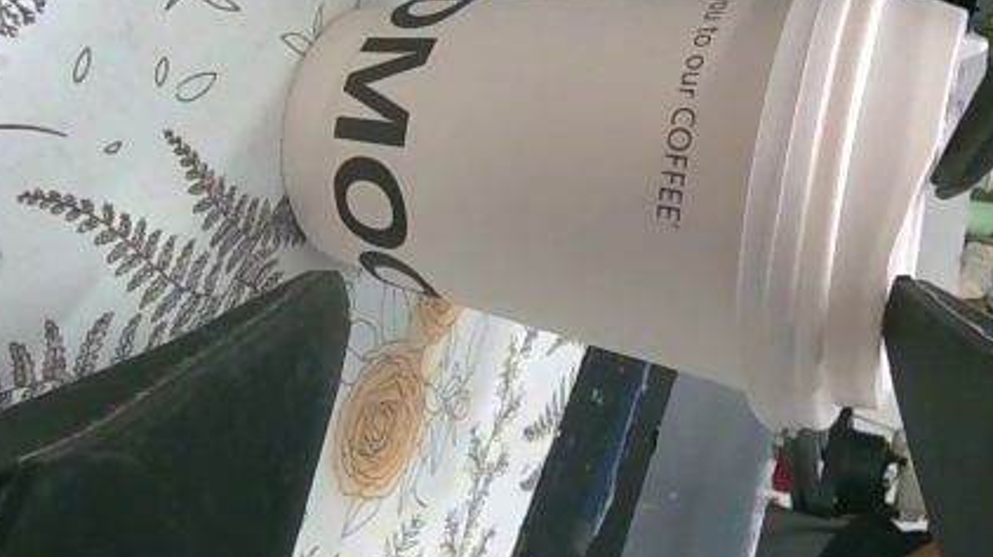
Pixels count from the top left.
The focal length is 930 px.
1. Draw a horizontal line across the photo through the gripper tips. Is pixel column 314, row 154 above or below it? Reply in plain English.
Pixel column 314, row 154 appears above the gripper tips in the photo.
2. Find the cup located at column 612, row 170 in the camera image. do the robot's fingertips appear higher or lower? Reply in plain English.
The robot's fingertips are lower in the camera image.
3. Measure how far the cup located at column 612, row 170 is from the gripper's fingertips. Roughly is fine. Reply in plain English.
The gap between the jaw tips and the cup located at column 612, row 170 is about 2 cm.
